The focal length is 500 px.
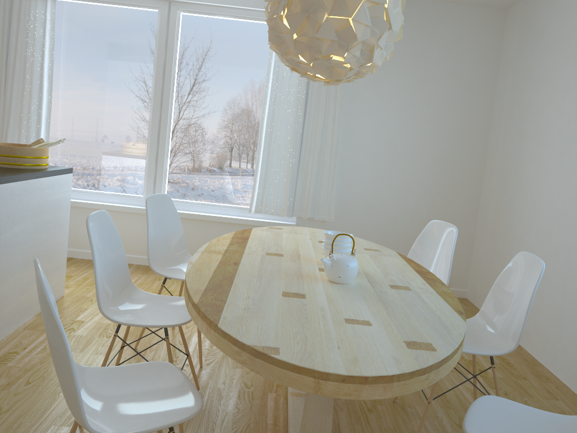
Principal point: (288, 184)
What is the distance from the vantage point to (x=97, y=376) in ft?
5.45

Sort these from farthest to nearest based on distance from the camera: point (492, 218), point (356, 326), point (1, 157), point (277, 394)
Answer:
1. point (492, 218)
2. point (1, 157)
3. point (277, 394)
4. point (356, 326)

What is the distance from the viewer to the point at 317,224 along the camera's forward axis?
15.4 feet

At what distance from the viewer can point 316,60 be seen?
6.95 ft

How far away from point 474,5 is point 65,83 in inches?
151

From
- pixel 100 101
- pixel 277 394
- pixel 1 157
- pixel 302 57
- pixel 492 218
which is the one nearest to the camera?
pixel 302 57

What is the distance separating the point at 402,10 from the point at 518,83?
7.84 feet

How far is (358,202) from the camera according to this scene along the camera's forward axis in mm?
4681

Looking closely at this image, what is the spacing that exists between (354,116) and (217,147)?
1315mm

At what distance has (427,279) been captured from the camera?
2369mm

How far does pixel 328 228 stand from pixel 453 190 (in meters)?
1.22

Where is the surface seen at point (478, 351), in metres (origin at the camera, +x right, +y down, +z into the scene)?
(0.85, 0.75, 2.23)

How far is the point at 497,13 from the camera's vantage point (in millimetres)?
4535

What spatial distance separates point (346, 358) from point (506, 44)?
156 inches

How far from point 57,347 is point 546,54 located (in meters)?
3.79

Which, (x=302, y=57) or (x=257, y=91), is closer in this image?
(x=302, y=57)

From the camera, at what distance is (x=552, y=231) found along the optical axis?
3.41 m

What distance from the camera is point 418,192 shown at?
4.68 m

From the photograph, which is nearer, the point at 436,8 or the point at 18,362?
the point at 18,362

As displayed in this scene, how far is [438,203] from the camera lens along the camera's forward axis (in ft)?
15.4

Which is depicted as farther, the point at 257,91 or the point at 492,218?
the point at 257,91

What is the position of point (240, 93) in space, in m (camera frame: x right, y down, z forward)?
(-0.45, -0.86, 4.67)

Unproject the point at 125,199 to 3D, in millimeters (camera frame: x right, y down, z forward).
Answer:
(-1539, 141, 4722)
